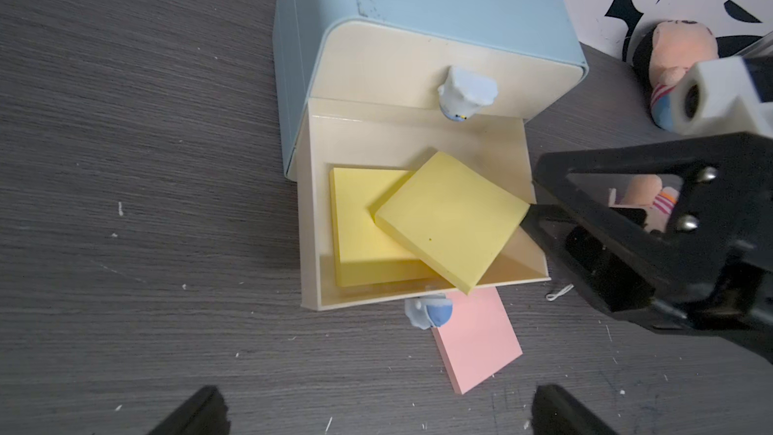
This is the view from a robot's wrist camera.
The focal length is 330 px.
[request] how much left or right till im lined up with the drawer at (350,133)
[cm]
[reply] left by 1.6 centimeters
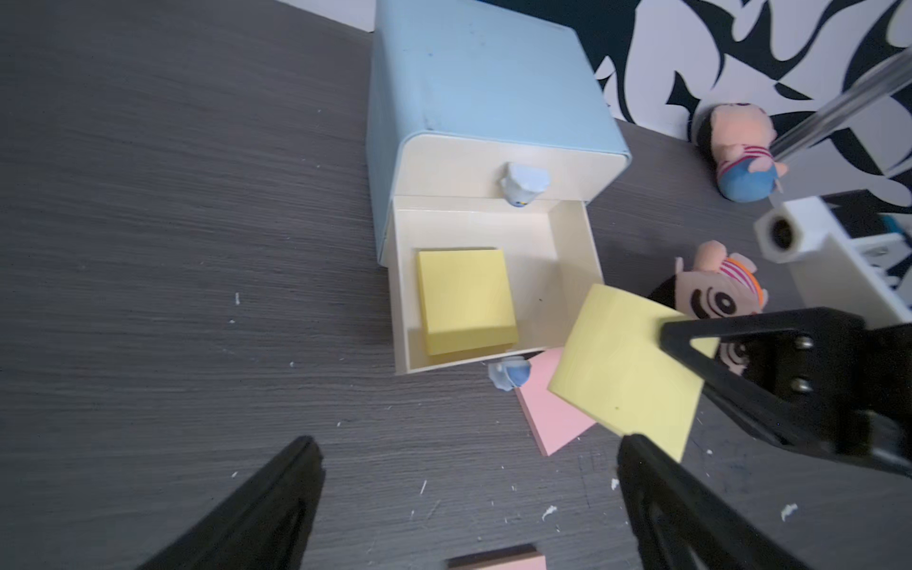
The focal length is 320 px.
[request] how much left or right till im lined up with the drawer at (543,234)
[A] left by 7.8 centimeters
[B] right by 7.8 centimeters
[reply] [B]
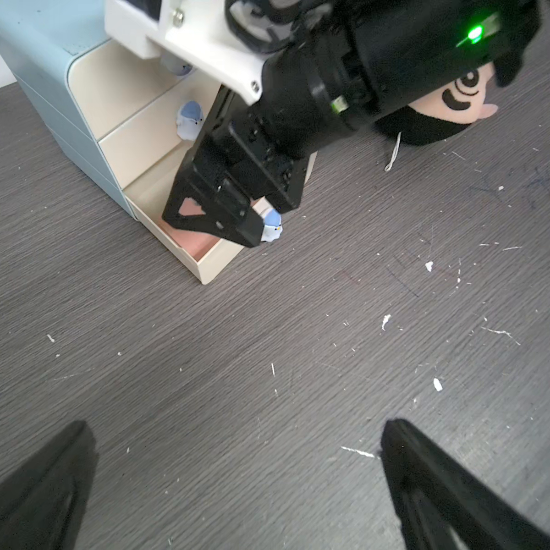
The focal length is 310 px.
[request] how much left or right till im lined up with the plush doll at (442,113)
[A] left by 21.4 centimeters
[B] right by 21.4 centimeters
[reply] [B]
